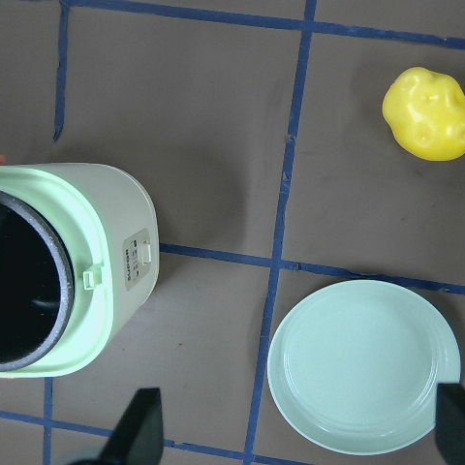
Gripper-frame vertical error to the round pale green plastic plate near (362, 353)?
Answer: Move the gripper 10.2 cm down.
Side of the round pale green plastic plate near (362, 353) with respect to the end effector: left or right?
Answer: Confirmed: right.
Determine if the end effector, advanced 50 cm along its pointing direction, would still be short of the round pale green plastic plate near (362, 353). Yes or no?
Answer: no
